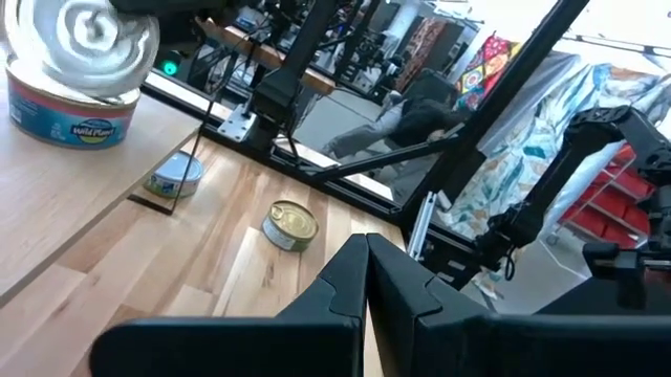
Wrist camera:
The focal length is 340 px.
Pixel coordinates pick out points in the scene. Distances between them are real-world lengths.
Operator: Measure the straight-line distance from point <489, 179> to point <521, 189>. Reply in plain English.
Robot: Point <521, 189> lies at a distance from point <489, 179> of about 48 cm.
Operator: Estimate depth: point <489, 23>. Reply in plain English.
Robot: The camera is separated from point <489, 23> by 409 cm.
Operator: Is it point <521, 189> or point <493, 135> that's closer to the camera? Reply in plain English.
Robot: Of point <521, 189> and point <493, 135>, the lower depth value goes to point <521, 189>.
